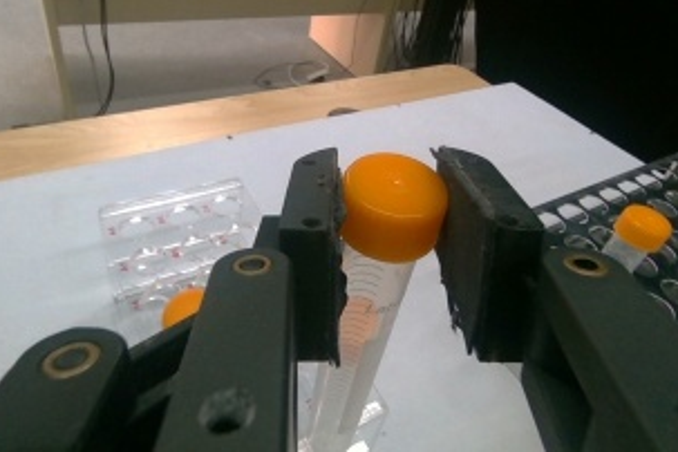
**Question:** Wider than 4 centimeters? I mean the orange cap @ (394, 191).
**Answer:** No.

